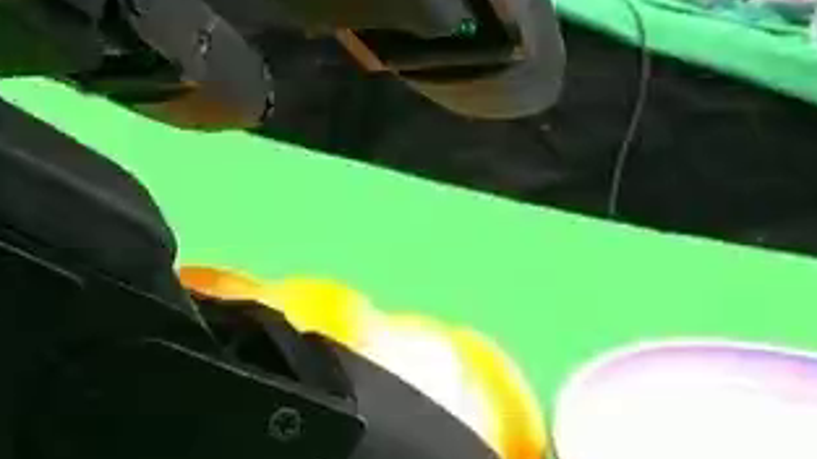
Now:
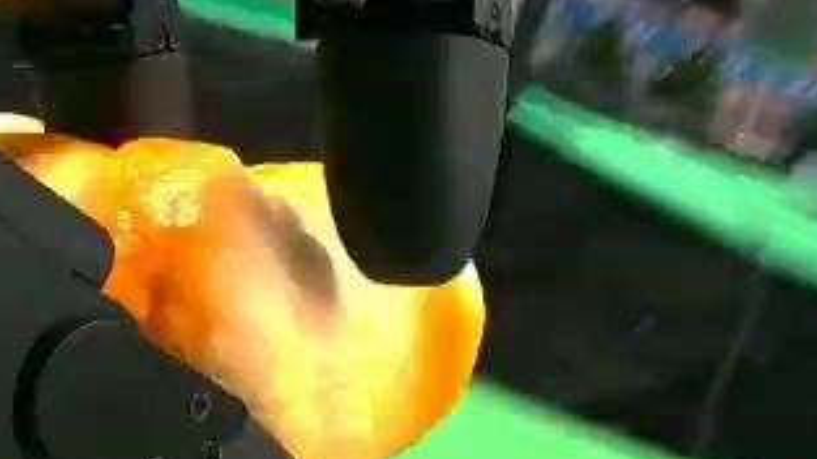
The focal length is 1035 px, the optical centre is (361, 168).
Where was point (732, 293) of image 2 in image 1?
[622, 85]
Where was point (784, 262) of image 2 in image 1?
[665, 51]
